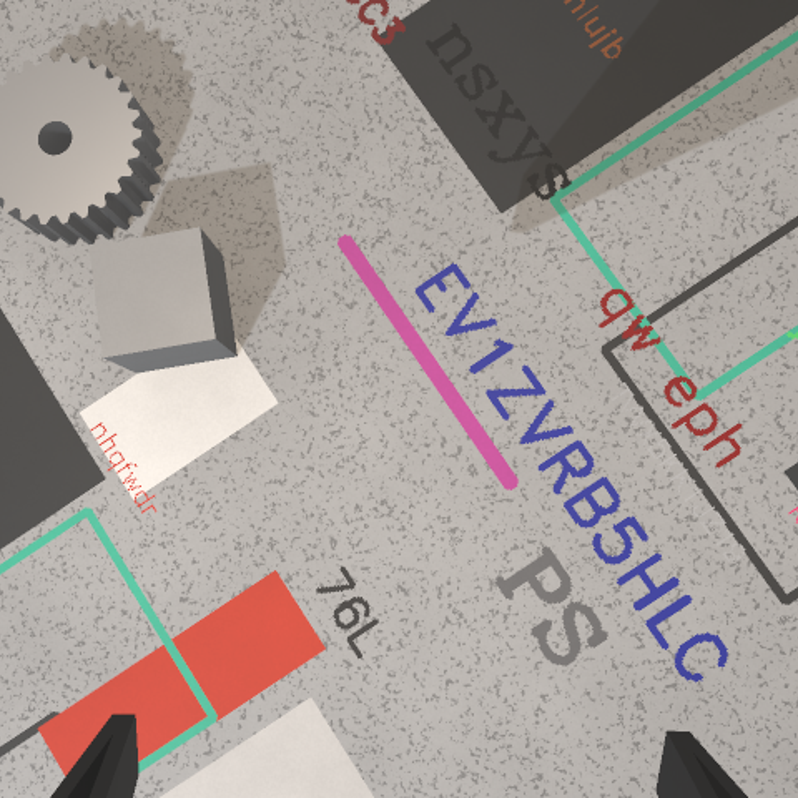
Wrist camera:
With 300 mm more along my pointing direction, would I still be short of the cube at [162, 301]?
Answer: No
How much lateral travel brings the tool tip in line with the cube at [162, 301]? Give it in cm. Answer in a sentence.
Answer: Centering the tool tip on the cube at [162, 301] calls for a sideways translation of 5.4 cm left.
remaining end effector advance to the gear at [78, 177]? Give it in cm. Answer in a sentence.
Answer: The forward offset of the gear at [78, 177] from the gripper's fingertips along the gripper's pointing direction is 15.2 cm.
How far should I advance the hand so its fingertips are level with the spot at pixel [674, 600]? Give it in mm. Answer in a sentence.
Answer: The fingertips would draw even with the spot at pixel [674, 600] after a forward move of 110 mm.
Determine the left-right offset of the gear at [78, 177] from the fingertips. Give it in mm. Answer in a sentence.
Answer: The lateral shift required before the jaws line up with the gear at [78, 177] is 79 mm left.
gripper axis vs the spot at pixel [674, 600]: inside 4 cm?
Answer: No
